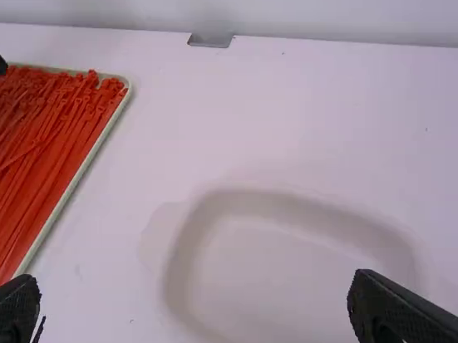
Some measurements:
Question: Does the end effector need a leftward or rightward shift to align with the dish at (284, 260)? Tell me briefly.
Answer: right

Question: Distance the end effector must still advance to draw even with the dish at (284, 260)? Answer in a sentence.
Answer: That'd be 15.0 cm.

